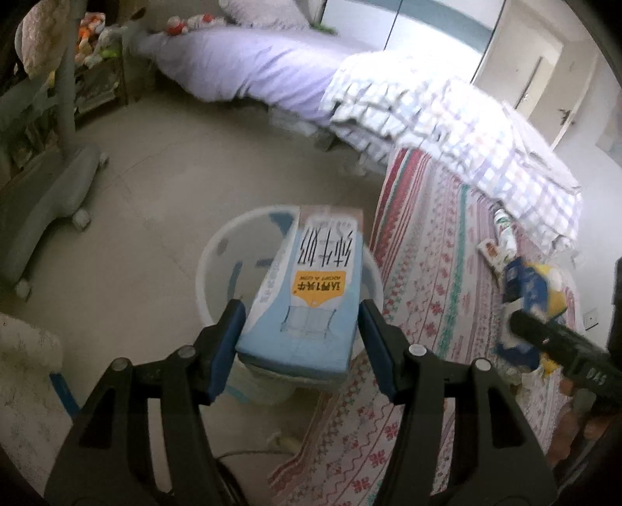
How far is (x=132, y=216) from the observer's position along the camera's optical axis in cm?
55.8

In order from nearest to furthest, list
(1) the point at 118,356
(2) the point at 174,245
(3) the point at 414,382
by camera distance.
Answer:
(3) the point at 414,382 < (1) the point at 118,356 < (2) the point at 174,245

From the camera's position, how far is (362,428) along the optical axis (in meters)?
0.152

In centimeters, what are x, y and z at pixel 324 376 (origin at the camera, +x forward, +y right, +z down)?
(8.4, 0.9, 5.2)

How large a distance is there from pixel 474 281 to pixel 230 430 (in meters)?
0.486

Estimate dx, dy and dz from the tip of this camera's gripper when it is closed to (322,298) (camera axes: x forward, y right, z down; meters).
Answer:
(-0.020, 0.010, -0.010)

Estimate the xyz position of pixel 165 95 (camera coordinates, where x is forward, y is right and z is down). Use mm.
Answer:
(1019, -794, -869)

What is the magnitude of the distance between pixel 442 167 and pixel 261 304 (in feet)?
1.482

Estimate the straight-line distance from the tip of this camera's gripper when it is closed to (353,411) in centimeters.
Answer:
12.3

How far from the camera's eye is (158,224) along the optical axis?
56.5 centimetres

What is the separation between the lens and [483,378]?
0.051 m

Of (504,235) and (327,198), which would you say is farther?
(327,198)

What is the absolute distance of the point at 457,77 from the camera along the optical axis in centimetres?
43.6

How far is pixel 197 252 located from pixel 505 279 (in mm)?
643

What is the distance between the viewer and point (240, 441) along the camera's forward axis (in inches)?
12.99

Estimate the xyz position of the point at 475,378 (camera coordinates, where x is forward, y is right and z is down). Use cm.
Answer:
(5.2, 5.6, 4.3)

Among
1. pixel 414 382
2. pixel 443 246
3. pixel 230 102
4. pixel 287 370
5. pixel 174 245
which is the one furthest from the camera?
pixel 230 102

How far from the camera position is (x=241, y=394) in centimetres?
30.1

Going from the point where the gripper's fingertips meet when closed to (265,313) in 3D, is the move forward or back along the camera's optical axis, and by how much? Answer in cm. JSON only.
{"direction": "back", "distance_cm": 2.6}

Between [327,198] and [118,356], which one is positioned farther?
[327,198]

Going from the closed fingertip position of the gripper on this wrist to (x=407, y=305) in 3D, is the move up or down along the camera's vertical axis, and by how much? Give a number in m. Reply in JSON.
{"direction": "down", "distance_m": 0.028}

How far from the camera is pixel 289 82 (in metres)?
0.554

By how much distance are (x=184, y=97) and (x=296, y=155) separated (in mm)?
791

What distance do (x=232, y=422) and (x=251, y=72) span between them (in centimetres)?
90.3

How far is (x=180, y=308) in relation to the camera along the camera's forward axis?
0.462 metres

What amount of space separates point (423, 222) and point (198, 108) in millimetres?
1127
